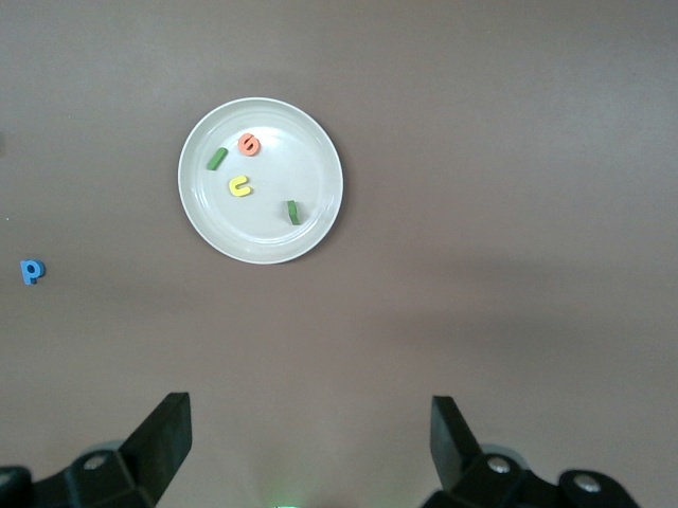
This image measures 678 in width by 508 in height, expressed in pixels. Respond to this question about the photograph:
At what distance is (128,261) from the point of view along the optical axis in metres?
0.546

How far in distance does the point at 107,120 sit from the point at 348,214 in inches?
12.56

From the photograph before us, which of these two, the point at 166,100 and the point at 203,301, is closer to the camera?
the point at 166,100

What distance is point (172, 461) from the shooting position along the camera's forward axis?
0.436 feet

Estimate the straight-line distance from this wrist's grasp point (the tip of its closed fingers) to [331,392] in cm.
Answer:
44.6

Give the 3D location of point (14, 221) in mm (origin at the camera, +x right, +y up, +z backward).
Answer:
(-431, 45, -534)

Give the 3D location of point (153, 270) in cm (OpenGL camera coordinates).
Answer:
(-25.3, -2.0, -54.9)

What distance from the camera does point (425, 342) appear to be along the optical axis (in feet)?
1.859

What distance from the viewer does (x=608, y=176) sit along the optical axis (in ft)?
1.670

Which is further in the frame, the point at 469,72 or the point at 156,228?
the point at 156,228

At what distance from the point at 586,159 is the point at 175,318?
0.575 meters

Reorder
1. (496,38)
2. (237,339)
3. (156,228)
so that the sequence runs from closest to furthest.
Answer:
(496,38)
(156,228)
(237,339)

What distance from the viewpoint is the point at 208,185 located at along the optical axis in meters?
0.509

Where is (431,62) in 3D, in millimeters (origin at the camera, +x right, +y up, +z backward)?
(106, 227, -480)

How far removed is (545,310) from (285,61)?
46.3 centimetres

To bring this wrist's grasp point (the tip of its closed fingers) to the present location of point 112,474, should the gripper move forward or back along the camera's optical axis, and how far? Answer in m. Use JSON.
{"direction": "back", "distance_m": 0.062}

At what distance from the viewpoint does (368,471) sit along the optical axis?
0.621 m

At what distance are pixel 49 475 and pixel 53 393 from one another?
0.148 metres

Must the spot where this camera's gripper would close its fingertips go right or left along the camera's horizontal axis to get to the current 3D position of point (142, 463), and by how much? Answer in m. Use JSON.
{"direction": "left", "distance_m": 0.045}

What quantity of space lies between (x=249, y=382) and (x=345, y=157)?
1.126 ft

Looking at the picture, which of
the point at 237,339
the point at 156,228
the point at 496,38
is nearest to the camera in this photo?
the point at 496,38

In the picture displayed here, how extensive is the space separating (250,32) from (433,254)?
350 millimetres

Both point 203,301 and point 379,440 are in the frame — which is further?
point 379,440

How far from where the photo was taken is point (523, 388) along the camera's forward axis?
0.582m

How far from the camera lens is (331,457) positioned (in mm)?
616

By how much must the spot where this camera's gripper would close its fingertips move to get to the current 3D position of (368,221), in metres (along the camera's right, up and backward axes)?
(0.045, 0.103, -0.363)

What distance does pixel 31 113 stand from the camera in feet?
1.642
